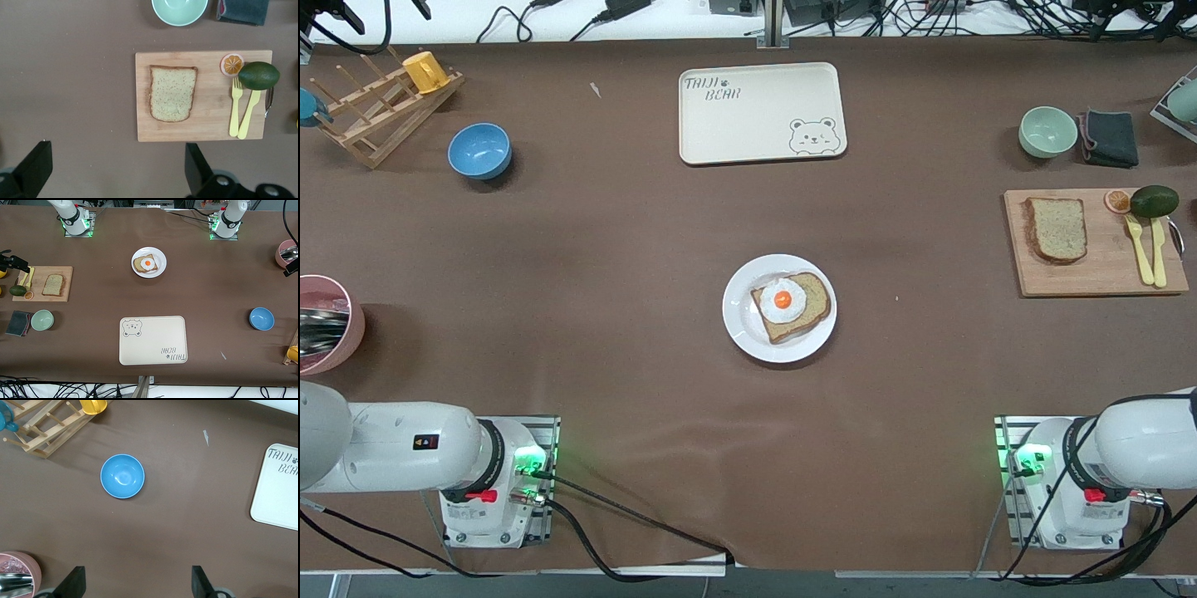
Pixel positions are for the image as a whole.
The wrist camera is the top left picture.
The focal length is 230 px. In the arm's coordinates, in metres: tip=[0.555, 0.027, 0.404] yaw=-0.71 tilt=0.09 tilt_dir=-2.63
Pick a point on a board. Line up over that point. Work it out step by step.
Board: at (204, 96)
Going straight down, the gripper lands at: (134, 57)
Gap right in the picture ≈ 0.175 m
Gap up in the picture ≈ -0.099 m
Picture right, in the arm's axes = (cos(yaw), sin(yaw)) = (cos(-0.71), sin(-0.71)) = (0.758, -0.652)
Picture up, in the arm's axes = (-sin(yaw), cos(yaw)) = (0.652, 0.758)
Move = gap right · picture right + gap up · picture up = 0.175 · (0.758, -0.652) + (-0.099) · (0.652, 0.758) = (0.068, -0.189) m
New position = tip + move = (0.555, 0.027) + (0.068, -0.189) = (0.623, -0.162) m
Distance to move = √(0.068² + (-0.189)²) = 0.201 m
Lined up before moving (within 0.02 m)? 0.201 ≥ 0.02, so no
